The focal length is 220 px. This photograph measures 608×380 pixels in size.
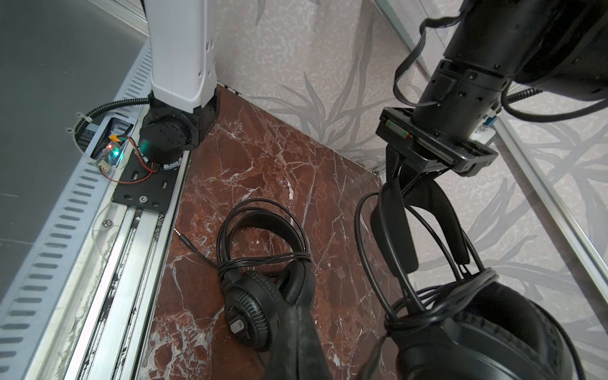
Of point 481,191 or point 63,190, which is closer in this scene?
point 63,190

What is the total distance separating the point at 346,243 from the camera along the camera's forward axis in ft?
1.967

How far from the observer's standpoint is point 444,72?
0.204 m

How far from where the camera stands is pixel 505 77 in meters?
0.191

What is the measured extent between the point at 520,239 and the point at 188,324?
78.1 cm

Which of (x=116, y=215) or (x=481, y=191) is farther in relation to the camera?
(x=481, y=191)

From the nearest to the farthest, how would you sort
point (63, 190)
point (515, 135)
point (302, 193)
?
point (63, 190) < point (302, 193) < point (515, 135)

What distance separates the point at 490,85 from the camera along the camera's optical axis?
192 mm

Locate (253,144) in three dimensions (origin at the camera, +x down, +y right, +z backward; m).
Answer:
(-0.104, -0.125, -0.523)

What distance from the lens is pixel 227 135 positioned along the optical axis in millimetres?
482

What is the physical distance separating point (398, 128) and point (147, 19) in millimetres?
273

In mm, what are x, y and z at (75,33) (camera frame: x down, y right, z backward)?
(-250, -388, -353)

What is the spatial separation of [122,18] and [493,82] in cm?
61.8

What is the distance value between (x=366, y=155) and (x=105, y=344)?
889mm

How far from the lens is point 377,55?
59.2cm

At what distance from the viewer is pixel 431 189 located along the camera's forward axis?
0.280 metres

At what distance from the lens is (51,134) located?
0.280 meters

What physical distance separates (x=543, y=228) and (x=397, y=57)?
0.541 metres

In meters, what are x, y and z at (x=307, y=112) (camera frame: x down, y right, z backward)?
(-0.239, 0.009, -0.719)

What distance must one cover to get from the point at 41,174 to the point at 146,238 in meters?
0.140

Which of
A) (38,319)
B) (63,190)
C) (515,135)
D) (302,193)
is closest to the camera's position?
(38,319)

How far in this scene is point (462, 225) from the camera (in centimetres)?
69.3

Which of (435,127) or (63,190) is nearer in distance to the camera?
(435,127)
